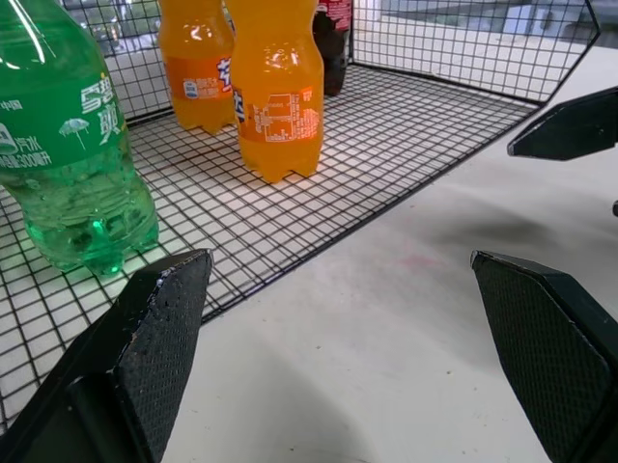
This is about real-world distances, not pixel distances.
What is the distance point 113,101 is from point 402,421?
179 millimetres

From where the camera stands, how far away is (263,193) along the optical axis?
0.262m

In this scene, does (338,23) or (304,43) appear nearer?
(304,43)

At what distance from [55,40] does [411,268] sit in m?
0.185

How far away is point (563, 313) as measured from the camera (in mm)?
67

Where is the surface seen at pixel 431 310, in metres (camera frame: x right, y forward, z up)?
(0.056, 0.173, -0.035)

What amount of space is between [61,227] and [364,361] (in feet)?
0.499

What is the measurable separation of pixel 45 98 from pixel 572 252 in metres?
0.258

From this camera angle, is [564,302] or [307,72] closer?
[564,302]

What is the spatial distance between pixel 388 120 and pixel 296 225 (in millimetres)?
182

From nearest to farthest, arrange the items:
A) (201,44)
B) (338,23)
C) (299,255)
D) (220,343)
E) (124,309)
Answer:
(124,309) < (220,343) < (299,255) < (201,44) < (338,23)

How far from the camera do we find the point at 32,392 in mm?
145

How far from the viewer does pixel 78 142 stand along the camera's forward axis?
159mm

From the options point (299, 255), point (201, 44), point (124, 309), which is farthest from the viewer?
point (201, 44)

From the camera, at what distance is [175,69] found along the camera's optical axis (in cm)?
30.0

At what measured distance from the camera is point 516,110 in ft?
1.197

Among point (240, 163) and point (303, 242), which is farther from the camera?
point (240, 163)

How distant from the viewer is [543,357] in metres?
0.073

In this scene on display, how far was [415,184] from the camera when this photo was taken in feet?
0.864

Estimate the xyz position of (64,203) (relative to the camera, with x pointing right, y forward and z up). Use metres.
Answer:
(-0.111, 0.171, 0.014)

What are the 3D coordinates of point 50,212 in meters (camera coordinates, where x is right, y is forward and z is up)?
(-0.118, 0.173, 0.010)

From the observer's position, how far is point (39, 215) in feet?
0.573

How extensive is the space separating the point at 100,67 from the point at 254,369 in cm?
14.3
